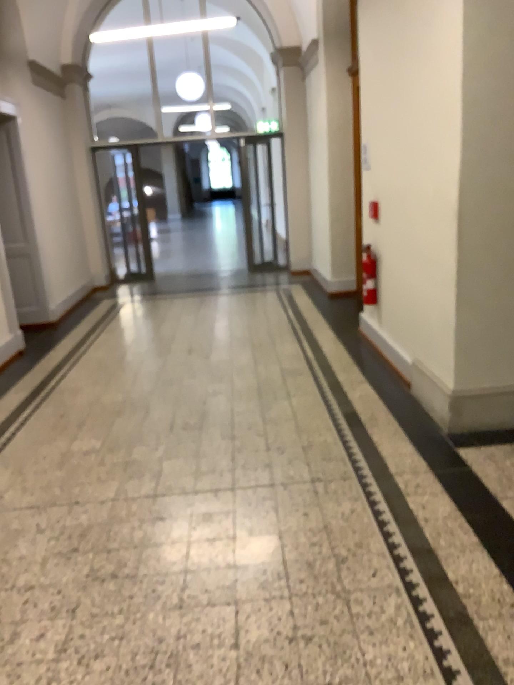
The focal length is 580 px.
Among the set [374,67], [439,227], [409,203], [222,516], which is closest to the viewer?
[222,516]

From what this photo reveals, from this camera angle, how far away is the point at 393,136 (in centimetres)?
404

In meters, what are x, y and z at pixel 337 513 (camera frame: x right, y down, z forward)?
(0.37, 0.82, 2.64)

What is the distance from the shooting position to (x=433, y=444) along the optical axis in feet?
10.6

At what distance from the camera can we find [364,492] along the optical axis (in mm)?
2797

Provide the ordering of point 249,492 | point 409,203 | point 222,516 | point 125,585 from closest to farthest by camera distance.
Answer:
point 125,585 < point 222,516 < point 249,492 < point 409,203

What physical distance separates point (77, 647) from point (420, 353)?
2661mm

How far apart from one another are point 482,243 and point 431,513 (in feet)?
4.84

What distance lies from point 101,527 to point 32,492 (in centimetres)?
60

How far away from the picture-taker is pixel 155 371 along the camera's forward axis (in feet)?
15.9

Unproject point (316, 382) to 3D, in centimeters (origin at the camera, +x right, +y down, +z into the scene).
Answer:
(46, 36, 437)

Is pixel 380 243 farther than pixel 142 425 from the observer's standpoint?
Yes

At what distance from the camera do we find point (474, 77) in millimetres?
2896

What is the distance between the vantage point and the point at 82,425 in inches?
152

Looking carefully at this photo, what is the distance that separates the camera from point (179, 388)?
14.6 feet

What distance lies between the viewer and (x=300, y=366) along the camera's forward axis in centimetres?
477

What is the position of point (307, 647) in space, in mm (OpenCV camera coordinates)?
(172, 1031, 1897)

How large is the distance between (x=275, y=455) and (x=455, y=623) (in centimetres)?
145

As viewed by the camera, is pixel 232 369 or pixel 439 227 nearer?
pixel 439 227

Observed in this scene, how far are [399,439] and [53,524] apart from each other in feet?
6.26

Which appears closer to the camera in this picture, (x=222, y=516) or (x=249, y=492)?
(x=222, y=516)

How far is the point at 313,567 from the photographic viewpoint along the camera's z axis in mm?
2291

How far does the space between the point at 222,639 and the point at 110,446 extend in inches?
69.7
